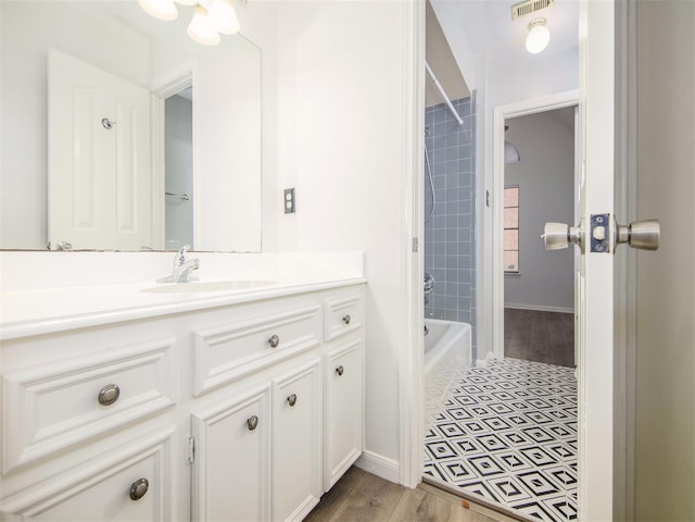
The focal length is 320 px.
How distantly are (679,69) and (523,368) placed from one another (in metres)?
2.45

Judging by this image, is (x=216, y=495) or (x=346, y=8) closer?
(x=216, y=495)

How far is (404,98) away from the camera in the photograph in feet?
4.21

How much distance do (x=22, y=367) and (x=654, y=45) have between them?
1.31 metres

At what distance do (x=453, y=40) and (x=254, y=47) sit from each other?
1.42 metres

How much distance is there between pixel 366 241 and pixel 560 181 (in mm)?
4696

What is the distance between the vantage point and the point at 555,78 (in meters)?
2.57

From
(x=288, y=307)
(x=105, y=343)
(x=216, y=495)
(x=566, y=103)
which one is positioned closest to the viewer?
(x=105, y=343)

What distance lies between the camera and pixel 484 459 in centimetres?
144

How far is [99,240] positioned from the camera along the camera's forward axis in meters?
1.04

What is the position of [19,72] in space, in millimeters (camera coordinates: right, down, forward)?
(-918, -526, 887)

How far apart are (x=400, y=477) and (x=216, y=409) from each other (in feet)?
3.03

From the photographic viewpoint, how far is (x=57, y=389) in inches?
20.5

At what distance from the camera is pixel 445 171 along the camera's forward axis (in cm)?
270

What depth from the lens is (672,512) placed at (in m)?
0.58

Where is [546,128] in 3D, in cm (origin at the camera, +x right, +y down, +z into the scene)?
(299, -198, 477)

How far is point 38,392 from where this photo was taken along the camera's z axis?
499mm

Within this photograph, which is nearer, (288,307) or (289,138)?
(288,307)

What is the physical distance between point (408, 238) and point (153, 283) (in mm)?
972

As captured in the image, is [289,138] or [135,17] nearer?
[135,17]

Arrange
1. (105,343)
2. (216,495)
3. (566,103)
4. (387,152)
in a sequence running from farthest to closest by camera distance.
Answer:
(566,103) > (387,152) > (216,495) > (105,343)

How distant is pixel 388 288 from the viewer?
1.34m

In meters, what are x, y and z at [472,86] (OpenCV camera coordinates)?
(1.05, -1.45, 2.65)
